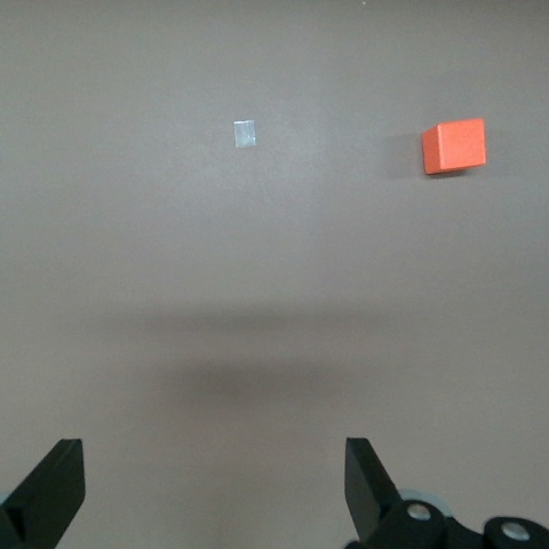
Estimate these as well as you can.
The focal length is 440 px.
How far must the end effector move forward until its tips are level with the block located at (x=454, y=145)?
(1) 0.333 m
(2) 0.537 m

(1) 0.333 m

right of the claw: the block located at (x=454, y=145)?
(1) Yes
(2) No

(1) Yes

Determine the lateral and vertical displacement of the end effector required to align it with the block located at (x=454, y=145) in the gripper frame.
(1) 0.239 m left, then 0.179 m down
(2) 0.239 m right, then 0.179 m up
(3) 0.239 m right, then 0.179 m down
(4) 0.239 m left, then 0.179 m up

(2) 0.239 m right, then 0.179 m up

